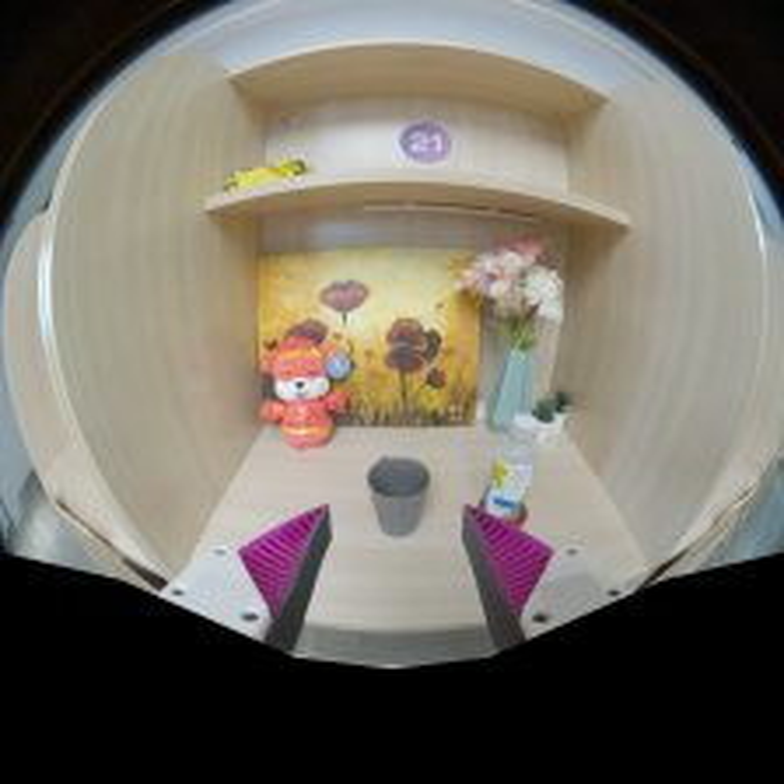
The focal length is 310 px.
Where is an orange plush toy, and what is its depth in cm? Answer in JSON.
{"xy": [302, 369], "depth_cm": 57.8}
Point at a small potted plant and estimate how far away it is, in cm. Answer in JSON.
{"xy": [544, 411], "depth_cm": 61.8}
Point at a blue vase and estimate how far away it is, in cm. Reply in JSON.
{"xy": [512, 393], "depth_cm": 61.7}
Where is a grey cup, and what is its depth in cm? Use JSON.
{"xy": [397, 484], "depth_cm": 46.2}
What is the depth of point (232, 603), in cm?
6.3
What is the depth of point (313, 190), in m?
0.40
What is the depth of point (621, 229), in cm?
38.1
